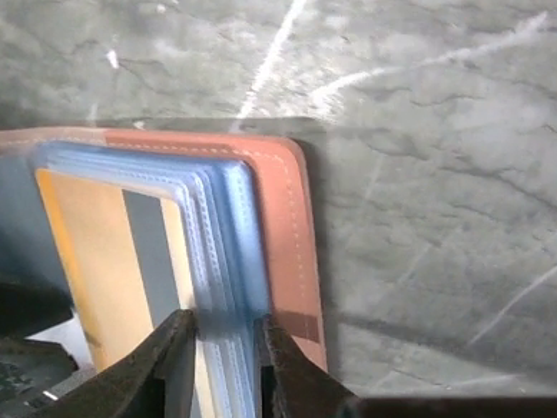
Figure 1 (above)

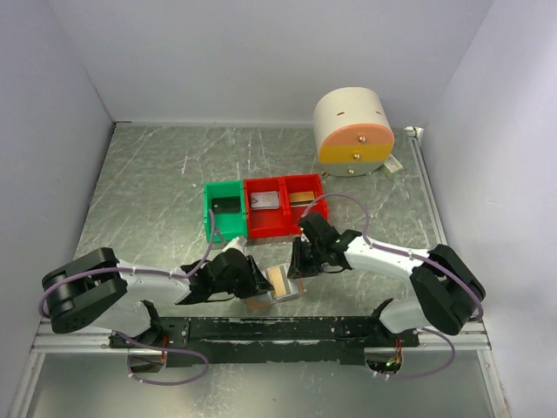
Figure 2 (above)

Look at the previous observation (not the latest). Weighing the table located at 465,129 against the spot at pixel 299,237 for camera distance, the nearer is the table located at 465,129.
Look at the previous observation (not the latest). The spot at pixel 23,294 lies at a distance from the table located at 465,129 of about one hundred forty-nine millimetres.
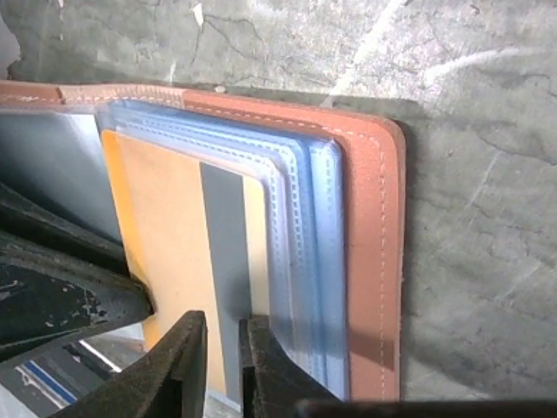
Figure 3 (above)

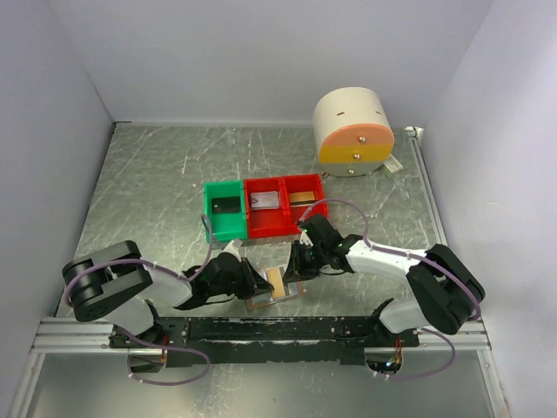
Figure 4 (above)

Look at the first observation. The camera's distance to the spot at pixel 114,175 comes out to one hundred forty-two millimetres.
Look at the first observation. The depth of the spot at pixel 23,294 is one hundred eighty-five millimetres.
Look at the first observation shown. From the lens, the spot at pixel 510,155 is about one hundred fourteen millimetres away.
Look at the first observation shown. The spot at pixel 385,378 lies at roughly one hundred fifty-five millimetres from the camera.
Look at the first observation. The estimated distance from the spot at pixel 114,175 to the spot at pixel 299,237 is forty-nine millimetres.
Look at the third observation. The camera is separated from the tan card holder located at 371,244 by one hundred twenty-four millimetres.
